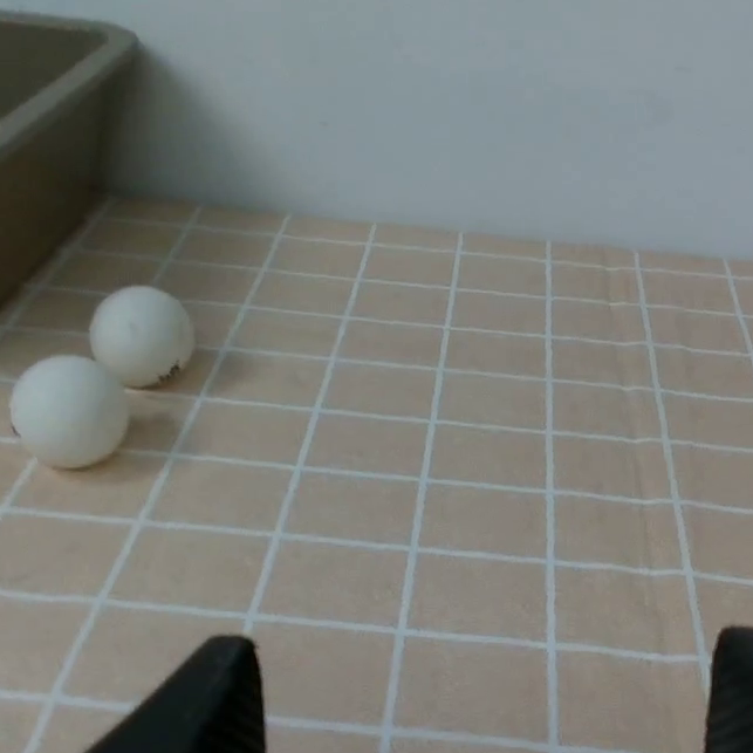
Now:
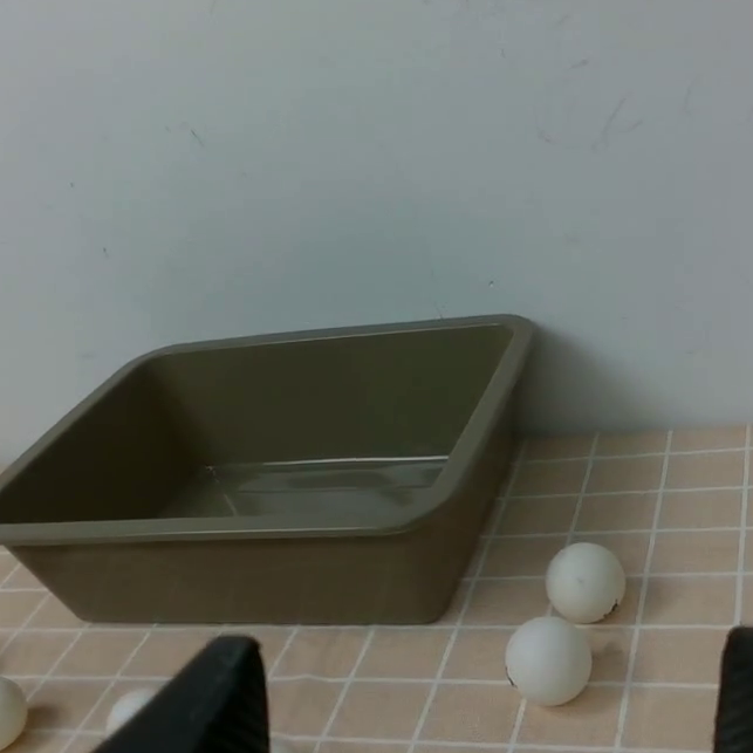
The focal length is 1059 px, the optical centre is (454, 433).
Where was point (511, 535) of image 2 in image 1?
[68, 289]
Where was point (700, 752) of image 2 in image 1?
[244, 533]
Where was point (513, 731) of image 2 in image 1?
[8, 493]
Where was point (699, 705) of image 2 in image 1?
[254, 482]
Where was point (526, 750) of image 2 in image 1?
[20, 515]
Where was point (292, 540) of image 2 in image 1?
out of view
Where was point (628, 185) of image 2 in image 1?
out of view
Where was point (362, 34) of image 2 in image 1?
out of view
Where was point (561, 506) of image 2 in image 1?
[140, 268]
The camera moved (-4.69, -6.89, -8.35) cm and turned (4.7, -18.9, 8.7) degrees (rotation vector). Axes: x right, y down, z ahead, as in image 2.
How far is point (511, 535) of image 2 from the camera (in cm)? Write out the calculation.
Same point in image 1: (68, 289)
Lens distortion: small
Corrected for the turn = (68, 289) rotated by (-4.7, 18.9, -8.7) degrees = (424, 414)
Parallax in y = 414 - 535 = -121 px
Pixels from centre = 414 - 433 = -19 px
Depth = (focal length * move down - pixels from centre * move ahead) / parallax = (1059 * (-6.89) - (-19) * (-8.35)) / (-121) = (-7296.51 - 158.65) / (-121) = -7455.16 / (-121) = 61.6 cm
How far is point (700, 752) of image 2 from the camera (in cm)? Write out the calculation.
Same point in image 1: (244, 533)
Lens distortion: small
Corrected for the turn = (244, 533) rotated by (-4.7, 18.9, -8.7) degrees = (620, 625)
Parallax in y = 625 - 752 = -127 px
Pixels from centre = 625 - 433 = 192 px
Depth = (focal length * move down - pixels from centre * move ahead) / parallax = (1059 * (-6.89) - 192 * (-8.35)) / (-127) = (-7296.51 - (-1603.2)) / (-127) = -5693.31 / (-127) = 44.8 cm
